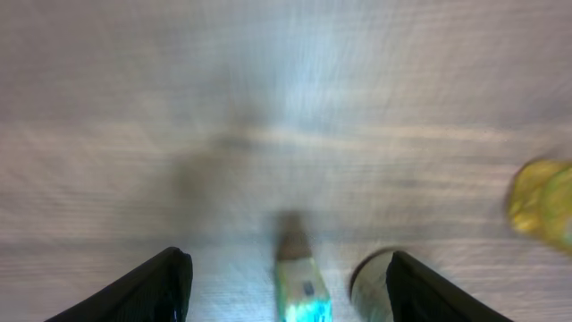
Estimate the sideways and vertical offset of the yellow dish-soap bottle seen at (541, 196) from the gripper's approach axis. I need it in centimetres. right: 17.6 centimeters, down: 3.7 centimeters
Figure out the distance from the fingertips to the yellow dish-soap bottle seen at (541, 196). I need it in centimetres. approx 20.4 centimeters
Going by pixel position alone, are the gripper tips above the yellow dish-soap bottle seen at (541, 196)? no
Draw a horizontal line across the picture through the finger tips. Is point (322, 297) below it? yes
